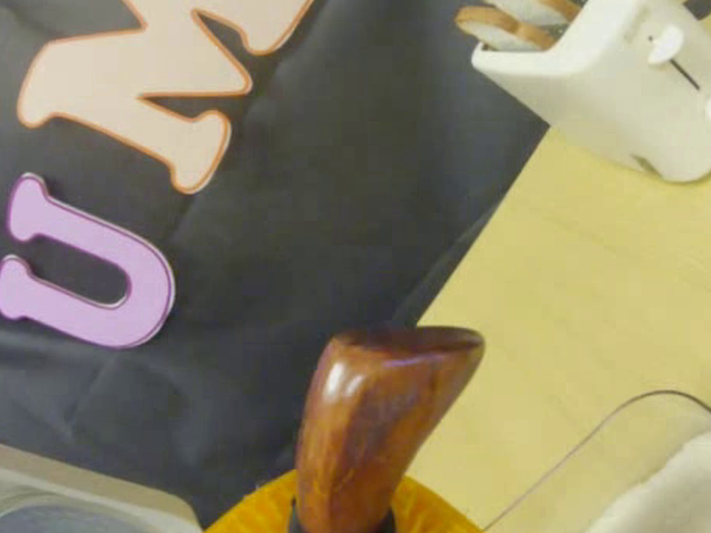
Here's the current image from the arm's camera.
1. Is the surface at (627, 6) further back in the scene than the surface at (358, 376)?
yes
2. Is the surface at (679, 452) further back in the scene than the surface at (515, 375)?
no
3. Is the surface at (265, 72) further back in the scene than the surface at (251, 269)?
no
4. I'm checking: the surface at (159, 2) further than 800 mm from the camera?
no
